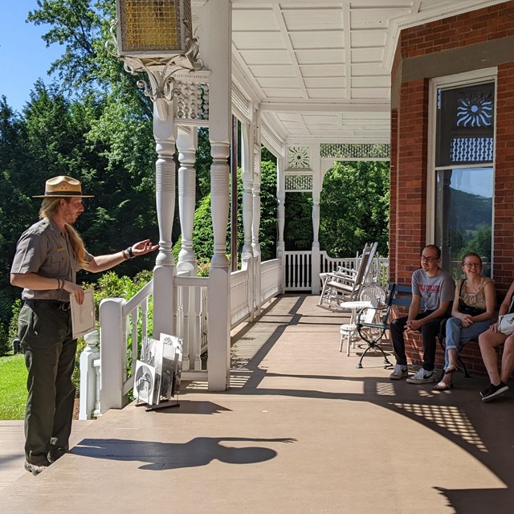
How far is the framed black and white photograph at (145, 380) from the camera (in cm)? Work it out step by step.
Edge pixels: (144, 362), (139, 404)
Actual span ≈ 33.3 cm
Span in pixels = √((144 − 139)² + (404 − 362)²) = 42 px
Focal length ≈ 700 px
Depth = focal length × actual span / span in pixels = 700 × 33.3 / 42 = 555.0 cm
